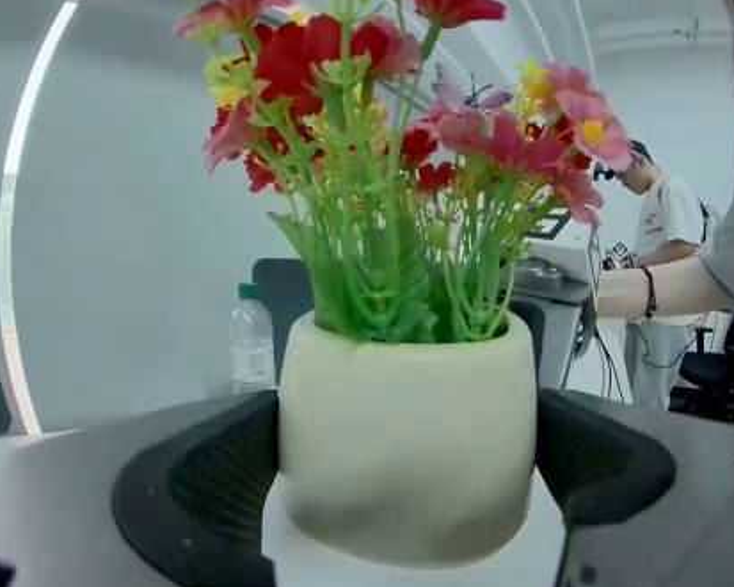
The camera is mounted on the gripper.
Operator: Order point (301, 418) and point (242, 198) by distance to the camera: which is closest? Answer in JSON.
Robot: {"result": "point (301, 418)"}
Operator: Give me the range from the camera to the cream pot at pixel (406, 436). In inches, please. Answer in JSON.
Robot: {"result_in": 2.4}
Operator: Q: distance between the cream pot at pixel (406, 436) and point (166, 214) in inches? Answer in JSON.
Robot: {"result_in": 27.8}
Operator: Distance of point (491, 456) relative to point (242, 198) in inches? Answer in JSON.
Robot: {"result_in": 29.0}
